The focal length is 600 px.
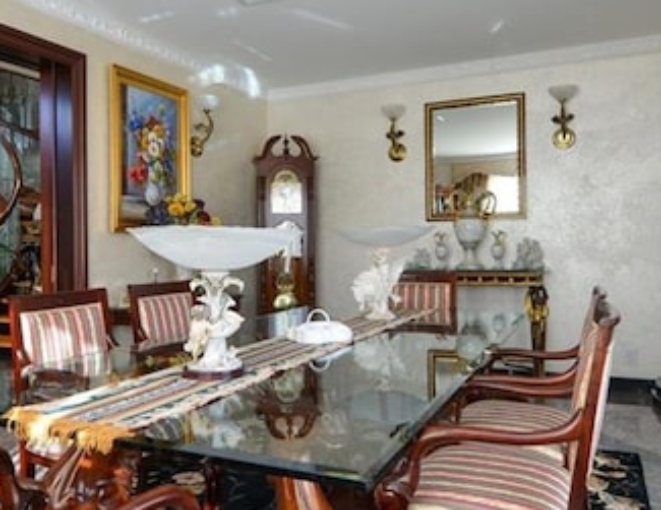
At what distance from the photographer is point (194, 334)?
6.47 ft

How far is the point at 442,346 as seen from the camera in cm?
243

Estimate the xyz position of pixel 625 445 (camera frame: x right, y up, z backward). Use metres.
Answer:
(1.60, -1.04, -3.40)

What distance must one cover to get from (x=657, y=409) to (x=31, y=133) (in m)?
6.44

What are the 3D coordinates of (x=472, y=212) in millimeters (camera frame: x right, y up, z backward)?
(1159, 356, -5005)

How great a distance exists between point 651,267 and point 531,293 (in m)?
0.91

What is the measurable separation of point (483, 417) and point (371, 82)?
3.82 metres

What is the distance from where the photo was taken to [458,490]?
1.56 m

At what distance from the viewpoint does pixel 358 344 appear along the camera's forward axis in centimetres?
246

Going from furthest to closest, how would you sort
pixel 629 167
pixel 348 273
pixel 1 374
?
pixel 348 273, pixel 629 167, pixel 1 374

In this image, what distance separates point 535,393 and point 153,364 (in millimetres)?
1268

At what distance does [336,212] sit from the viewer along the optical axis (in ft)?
18.2

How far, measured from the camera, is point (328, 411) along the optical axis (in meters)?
1.54

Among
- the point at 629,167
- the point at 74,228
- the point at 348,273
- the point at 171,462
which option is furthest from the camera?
the point at 348,273

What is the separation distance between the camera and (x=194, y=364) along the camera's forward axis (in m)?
1.93

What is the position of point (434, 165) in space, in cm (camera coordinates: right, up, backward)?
(88, 77, -518)

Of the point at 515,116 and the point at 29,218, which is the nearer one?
the point at 515,116

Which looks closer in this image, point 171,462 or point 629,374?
point 171,462

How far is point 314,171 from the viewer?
538cm

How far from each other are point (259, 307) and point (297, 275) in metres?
0.58

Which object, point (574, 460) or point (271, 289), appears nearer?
point (574, 460)

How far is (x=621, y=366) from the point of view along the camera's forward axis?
4687mm

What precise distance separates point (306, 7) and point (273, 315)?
1.93 metres
